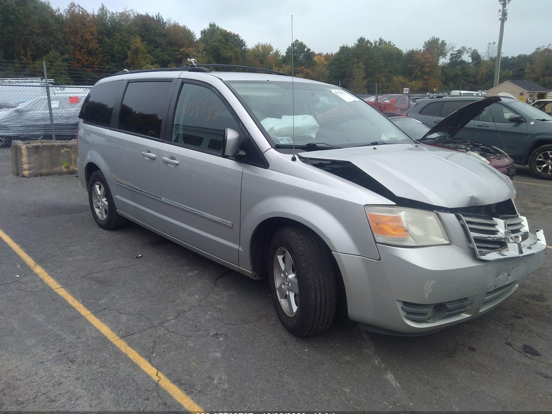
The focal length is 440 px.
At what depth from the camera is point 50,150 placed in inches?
381

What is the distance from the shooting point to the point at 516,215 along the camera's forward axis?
125 inches

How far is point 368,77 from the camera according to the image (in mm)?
36040

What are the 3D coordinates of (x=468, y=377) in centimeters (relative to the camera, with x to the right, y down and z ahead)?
(122, 108, 278)

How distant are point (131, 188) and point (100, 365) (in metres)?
2.31

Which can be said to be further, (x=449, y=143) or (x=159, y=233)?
(x=449, y=143)

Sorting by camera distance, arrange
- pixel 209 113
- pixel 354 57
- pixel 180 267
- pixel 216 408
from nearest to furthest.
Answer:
pixel 216 408
pixel 209 113
pixel 180 267
pixel 354 57

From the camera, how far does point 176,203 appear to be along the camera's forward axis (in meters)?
4.11

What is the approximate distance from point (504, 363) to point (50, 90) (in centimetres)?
1336

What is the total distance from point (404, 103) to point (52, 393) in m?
20.4

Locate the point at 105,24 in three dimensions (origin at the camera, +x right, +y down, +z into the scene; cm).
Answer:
(-1991, -2134, 5090)

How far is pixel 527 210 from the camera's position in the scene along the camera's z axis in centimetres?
697

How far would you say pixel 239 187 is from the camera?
343cm

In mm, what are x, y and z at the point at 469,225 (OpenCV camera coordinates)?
(1198, 116, 2718)

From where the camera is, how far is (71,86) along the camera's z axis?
12.3m

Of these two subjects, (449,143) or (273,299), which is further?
(449,143)

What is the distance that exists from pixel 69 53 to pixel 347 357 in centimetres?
5150

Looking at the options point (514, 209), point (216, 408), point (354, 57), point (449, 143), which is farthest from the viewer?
point (354, 57)

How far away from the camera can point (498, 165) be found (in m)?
6.96

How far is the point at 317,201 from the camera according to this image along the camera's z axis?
2.89m

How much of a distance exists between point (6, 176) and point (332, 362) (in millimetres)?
9151

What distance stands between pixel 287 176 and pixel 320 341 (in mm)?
1215
